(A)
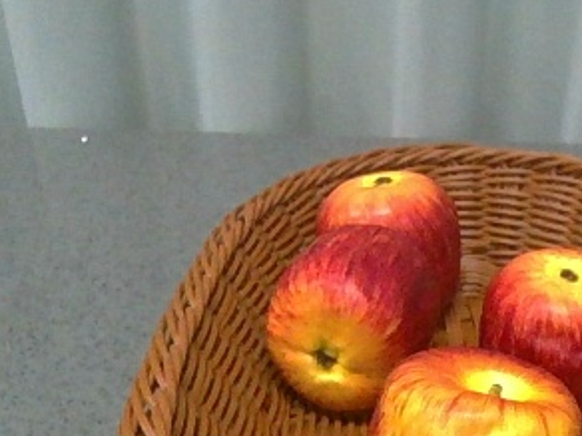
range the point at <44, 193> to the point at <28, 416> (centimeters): 25.0
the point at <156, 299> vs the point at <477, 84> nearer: point at <156, 299>
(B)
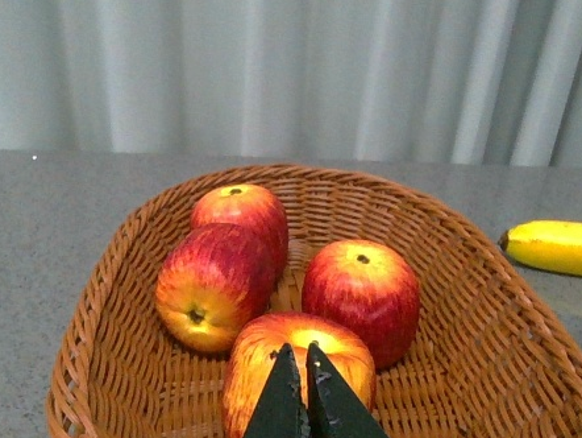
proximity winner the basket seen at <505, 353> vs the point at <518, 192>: basket seen at <505, 353>
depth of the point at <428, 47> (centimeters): 62.8
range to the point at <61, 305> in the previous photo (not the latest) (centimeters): 43.9
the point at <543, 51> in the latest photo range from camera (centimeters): 63.0
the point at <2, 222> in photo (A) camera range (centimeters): 53.9
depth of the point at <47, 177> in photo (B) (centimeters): 55.7
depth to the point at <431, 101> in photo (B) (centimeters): 65.7
